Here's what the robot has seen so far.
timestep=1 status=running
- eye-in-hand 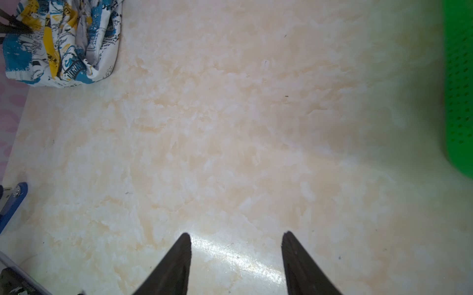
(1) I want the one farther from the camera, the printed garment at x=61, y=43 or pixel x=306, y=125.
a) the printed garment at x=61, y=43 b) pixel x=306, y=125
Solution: a)
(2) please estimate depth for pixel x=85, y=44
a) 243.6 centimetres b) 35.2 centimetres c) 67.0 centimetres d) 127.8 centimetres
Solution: b)
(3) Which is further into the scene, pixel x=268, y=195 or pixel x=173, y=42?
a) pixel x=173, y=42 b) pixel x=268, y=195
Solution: a)
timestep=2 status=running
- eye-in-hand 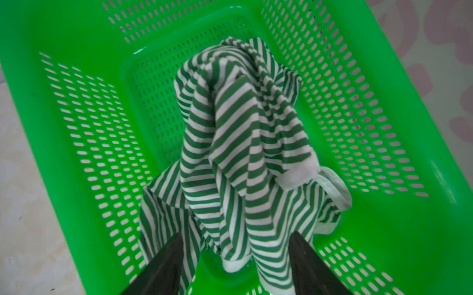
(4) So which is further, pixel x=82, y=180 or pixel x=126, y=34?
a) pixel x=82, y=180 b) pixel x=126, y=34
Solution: b)
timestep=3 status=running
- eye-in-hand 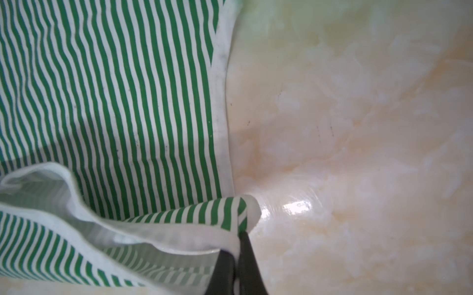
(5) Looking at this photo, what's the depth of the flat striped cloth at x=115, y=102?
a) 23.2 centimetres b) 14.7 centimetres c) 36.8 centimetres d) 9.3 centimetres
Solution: b)
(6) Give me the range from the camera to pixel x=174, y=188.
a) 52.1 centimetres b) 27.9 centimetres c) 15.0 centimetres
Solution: c)
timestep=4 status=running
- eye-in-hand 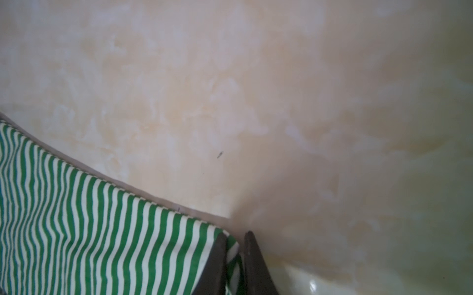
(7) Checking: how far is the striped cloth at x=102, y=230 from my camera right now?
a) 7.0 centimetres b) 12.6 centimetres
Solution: b)
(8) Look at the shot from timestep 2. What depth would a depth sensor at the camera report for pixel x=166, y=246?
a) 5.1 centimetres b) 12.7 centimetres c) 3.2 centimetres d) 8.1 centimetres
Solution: d)
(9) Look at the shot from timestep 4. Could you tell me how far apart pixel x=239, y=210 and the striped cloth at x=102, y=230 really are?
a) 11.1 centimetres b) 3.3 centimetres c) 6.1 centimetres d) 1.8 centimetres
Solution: a)
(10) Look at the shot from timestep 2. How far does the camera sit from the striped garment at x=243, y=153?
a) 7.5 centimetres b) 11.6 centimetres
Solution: b)
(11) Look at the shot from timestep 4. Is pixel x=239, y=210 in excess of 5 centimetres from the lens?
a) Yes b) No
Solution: a)
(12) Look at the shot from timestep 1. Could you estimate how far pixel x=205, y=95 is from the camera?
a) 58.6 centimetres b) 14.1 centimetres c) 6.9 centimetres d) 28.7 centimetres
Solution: d)
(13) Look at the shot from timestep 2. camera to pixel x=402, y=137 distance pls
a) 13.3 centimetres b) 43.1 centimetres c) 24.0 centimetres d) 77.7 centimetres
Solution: a)
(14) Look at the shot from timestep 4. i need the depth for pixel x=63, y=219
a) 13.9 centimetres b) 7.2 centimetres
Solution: a)
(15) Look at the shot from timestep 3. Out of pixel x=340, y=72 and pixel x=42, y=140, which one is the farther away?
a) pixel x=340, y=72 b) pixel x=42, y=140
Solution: b)
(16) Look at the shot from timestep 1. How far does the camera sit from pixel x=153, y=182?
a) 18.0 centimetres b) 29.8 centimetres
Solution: b)
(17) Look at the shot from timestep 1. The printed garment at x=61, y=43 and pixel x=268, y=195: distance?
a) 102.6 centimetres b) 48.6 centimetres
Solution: b)
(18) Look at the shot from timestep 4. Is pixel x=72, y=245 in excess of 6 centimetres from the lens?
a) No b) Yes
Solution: b)
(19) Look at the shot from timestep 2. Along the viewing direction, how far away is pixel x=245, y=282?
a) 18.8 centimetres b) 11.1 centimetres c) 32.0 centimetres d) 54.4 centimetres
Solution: a)
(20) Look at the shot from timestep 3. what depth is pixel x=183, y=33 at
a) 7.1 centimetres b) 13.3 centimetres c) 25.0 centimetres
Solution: b)
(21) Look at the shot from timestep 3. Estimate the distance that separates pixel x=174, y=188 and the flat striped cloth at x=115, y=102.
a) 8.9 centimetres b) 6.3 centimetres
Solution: a)
